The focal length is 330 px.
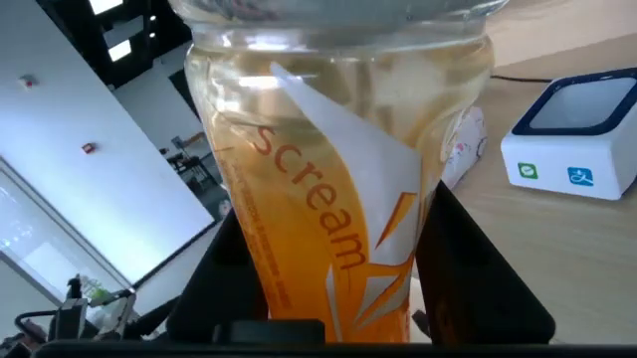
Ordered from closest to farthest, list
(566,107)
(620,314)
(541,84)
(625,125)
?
(620,314) → (625,125) → (566,107) → (541,84)

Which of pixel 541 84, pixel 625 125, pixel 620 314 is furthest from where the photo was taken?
pixel 541 84

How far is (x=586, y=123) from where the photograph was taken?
27.6 centimetres

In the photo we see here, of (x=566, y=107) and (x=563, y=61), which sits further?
(x=563, y=61)

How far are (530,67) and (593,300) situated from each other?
0.488m

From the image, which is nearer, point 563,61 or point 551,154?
point 551,154

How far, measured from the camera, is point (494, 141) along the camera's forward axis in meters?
0.436

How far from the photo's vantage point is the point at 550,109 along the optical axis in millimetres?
317

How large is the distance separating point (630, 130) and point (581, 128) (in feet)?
0.098

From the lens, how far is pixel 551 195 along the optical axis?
309mm

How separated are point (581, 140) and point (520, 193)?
8.4 cm

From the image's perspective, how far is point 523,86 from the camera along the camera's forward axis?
1.713 feet

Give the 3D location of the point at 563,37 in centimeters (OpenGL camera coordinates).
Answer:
(41.2, 24.7, -53.3)

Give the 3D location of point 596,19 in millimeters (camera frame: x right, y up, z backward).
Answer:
(425, 252, -486)

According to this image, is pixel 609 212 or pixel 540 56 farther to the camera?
pixel 540 56

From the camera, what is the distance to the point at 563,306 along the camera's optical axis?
0.738 feet

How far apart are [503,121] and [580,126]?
19.3 centimetres

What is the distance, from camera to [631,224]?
0.809ft

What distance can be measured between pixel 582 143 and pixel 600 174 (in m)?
0.028

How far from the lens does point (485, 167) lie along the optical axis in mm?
400

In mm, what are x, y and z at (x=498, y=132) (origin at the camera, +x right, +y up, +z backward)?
(252, 72, -450)

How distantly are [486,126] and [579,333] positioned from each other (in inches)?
13.27

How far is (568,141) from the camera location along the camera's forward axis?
27.1cm
